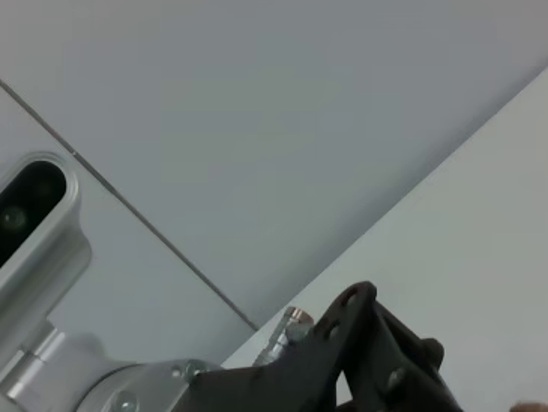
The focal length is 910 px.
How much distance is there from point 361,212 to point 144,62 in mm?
238

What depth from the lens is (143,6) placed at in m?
0.71

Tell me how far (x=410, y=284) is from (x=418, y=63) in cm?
21.6

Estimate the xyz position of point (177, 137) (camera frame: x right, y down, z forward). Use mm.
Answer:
(-79, -56, 748)

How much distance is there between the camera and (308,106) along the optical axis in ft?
2.54

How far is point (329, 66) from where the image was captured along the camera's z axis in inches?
30.38

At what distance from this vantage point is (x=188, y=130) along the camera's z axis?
29.50 inches

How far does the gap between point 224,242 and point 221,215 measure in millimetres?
25

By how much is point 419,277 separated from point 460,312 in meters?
0.06

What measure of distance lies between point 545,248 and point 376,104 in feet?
0.77

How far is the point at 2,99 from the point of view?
0.70 meters

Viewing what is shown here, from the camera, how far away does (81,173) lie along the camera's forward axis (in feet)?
2.40

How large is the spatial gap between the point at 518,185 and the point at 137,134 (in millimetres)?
302

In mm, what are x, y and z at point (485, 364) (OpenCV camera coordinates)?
(133, 100, 572)

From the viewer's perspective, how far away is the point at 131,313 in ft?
2.56

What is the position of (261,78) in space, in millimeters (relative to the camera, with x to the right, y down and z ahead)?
(-10, -105, 756)

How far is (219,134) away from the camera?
75.8 cm

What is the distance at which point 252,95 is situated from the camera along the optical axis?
2.485 ft
